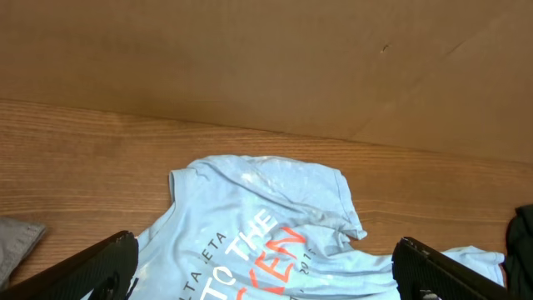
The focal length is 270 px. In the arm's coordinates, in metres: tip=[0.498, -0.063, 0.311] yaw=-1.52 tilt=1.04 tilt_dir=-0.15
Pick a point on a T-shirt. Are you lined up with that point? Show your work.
T-shirt: pixel (246, 241)
Where the gripper would land, going straight down: (187, 296)
Offset right in the picture ≈ 0.076 m
Offset up in the picture ≈ 0.076 m
Picture right, in the arm's axes = (cos(yaw), sin(yaw)) = (cos(-1.52), sin(-1.52)) = (0.051, -0.999)
Picture up, in the arm's axes = (-sin(yaw), cos(yaw)) = (0.999, 0.051)
Move = offset right × picture right + offset up × picture up = 0.076 × (0.051, -0.999) + 0.076 × (0.999, 0.051) = (0.080, -0.072) m
New position = tip + move = (0.498, -0.063) + (0.080, -0.072) = (0.578, -0.135) m
Length of the move = √(0.080² + (-0.072)²) = 0.108 m
Lined up (within 0.02 m)? 0.108 ≥ 0.02, so no
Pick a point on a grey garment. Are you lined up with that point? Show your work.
Grey garment: pixel (21, 233)
Where the gripper would land, going straight down: (187, 296)
Offset right in the picture ≈ -0.182 m
Offset up in the picture ≈ 0.050 m
Picture right, in the arm's axes = (cos(yaw), sin(yaw)) = (cos(-1.52), sin(-1.52)) = (0.051, -0.999)
Picture up, in the arm's axes = (-sin(yaw), cos(yaw)) = (0.999, 0.051)
Move = offset right × picture right + offset up × picture up = -0.182 × (0.051, -0.999) + 0.050 × (0.999, 0.051) = (0.041, 0.184) m
New position = tip + move = (0.498, -0.063) + (0.041, 0.184) = (0.539, 0.121) m
Length of the move = √(0.041² + 0.184²) = 0.189 m
Lined up (within 0.02 m)? 0.189 ≥ 0.02, so no
